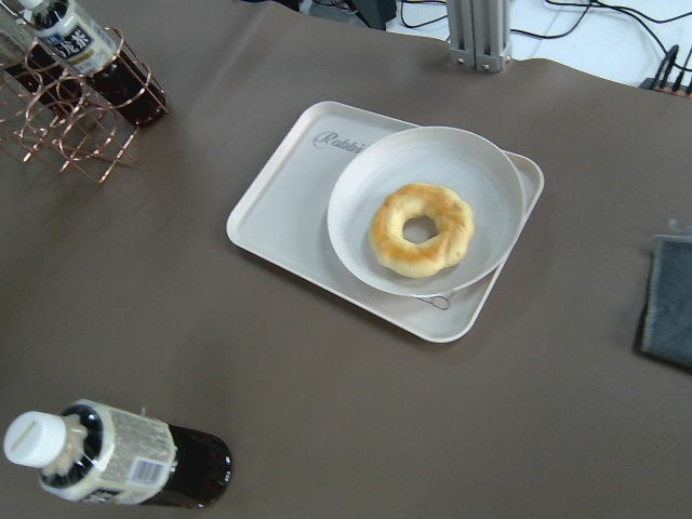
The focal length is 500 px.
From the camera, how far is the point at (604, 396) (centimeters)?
around 41 centimeters

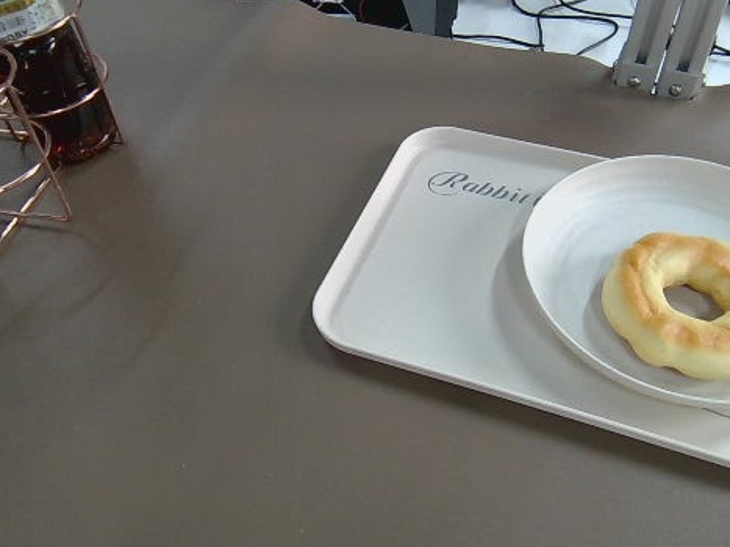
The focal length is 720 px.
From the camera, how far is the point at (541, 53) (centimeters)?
around 64 centimeters

